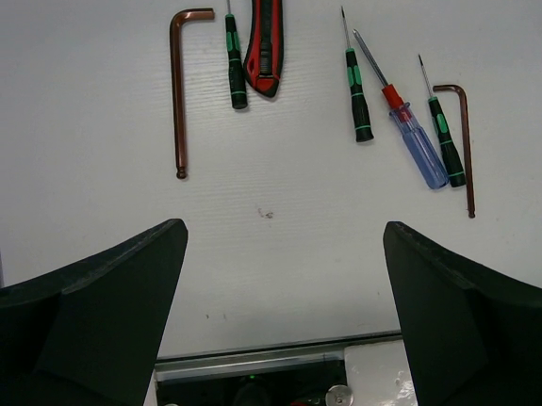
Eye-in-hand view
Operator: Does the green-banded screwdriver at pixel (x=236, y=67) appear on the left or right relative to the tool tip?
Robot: left
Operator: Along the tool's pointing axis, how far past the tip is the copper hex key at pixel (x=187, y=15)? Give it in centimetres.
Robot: ~29.8 centimetres
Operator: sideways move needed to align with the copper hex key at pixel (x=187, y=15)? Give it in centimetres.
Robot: left by 11.2 centimetres
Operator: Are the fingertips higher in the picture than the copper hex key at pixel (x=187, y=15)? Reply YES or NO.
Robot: NO
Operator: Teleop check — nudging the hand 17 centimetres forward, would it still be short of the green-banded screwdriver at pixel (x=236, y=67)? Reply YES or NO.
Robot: YES
